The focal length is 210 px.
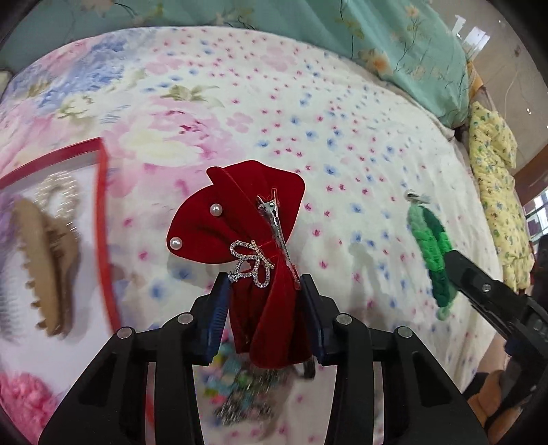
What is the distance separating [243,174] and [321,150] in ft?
0.465

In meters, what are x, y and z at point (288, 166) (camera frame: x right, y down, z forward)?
(0.026, -0.062, 0.215)

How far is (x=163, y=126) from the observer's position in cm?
18.7

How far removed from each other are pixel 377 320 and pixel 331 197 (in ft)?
0.424

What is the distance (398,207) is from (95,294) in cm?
31.7

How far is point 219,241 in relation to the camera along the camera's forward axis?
4.54 inches

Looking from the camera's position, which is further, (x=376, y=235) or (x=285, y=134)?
(x=285, y=134)

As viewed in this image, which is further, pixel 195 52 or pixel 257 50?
pixel 257 50

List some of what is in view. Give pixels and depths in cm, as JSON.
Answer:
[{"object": "red-rimmed rectangular tray", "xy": [102, 219], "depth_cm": 12.8}, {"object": "red velvet bow hair clip", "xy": [239, 219], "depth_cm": 11.7}]

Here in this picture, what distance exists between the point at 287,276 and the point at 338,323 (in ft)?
0.135

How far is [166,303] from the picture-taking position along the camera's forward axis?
137 millimetres

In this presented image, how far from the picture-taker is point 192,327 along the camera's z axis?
0.074m

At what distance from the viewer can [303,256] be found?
175mm

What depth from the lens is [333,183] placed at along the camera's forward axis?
216 mm

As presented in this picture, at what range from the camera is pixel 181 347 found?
6.2cm

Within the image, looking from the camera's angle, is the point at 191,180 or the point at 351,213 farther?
the point at 351,213

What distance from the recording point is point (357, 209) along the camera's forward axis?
207 millimetres

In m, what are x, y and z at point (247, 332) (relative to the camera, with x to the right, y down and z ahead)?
(-0.009, 0.058, 0.105)
